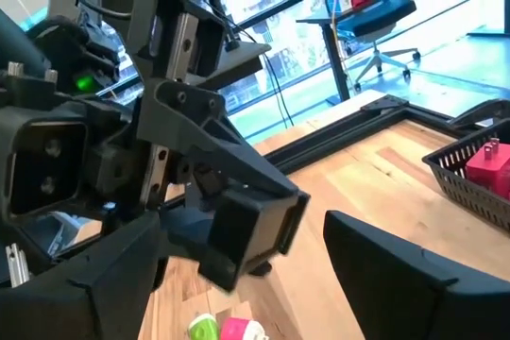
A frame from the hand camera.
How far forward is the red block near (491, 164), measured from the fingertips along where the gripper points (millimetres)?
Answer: 192 mm.
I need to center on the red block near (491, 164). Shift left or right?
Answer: Right.
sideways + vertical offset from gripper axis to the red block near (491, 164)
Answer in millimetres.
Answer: Right by 264 mm, then down by 47 mm.
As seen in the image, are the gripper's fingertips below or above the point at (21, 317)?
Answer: Above.
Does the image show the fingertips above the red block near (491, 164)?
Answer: No.
